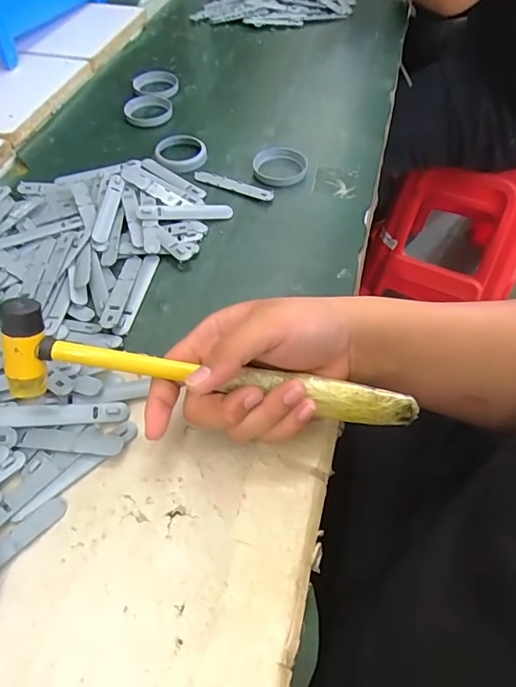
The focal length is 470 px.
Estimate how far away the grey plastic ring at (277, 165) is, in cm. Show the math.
Edges: (252, 167), (307, 167)
Real size ≈ 6.0 cm
Size in pixels = 307 − 252 = 55 px
Distance from the camera = focal length × real size ÷ size in pixels = 470 × 6.0 ÷ 55 = 51.3 cm
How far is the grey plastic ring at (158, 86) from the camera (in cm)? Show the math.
Edges: (132, 81), (179, 86)
Real size ≈ 6.3 cm
Size in pixels = √((179 − 132)² + (86 − 81)²) = 47 px
Distance from the camera = focal length × real size ÷ size in pixels = 470 × 6.3 ÷ 47 = 63.0 cm
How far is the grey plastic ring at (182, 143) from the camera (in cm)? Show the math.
Edges: (154, 153), (207, 153)
Real size ≈ 6.0 cm
Size in pixels = 207 − 154 = 53 px
Distance from the camera = focal length × real size ÷ size in pixels = 470 × 6.0 ÷ 53 = 53.2 cm
